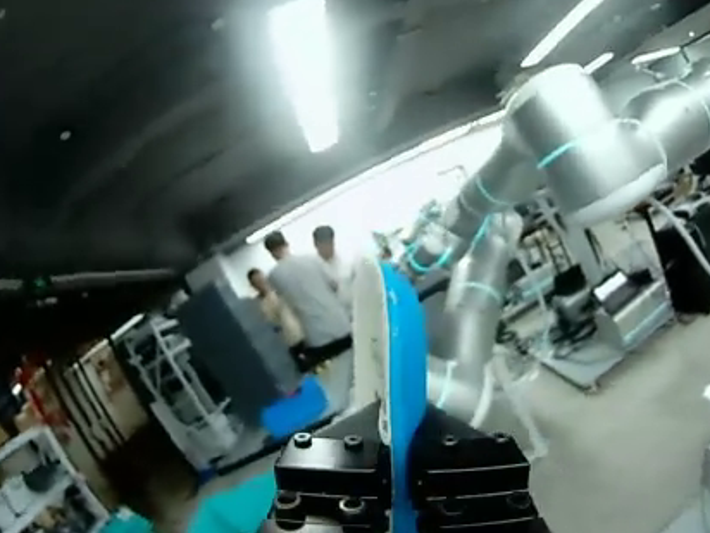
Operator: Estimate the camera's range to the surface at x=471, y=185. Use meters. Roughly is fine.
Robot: 0.54m
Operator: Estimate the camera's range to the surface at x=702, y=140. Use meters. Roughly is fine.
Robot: 0.28m
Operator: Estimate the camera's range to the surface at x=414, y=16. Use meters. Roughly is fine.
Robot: 2.68m
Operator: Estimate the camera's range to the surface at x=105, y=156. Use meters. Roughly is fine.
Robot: 2.58m
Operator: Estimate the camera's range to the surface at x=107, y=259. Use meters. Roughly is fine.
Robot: 3.65m
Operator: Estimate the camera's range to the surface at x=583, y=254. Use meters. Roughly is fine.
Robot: 1.85m
